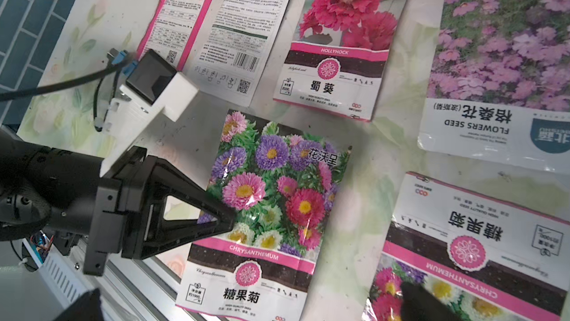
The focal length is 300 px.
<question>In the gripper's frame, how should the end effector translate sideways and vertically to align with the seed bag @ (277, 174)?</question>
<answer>26 millimeters to the right, 55 millimeters down</answer>
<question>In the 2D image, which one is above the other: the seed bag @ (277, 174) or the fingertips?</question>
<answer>the seed bag @ (277, 174)</answer>
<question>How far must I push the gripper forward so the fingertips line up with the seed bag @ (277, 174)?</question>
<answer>143 millimeters</answer>
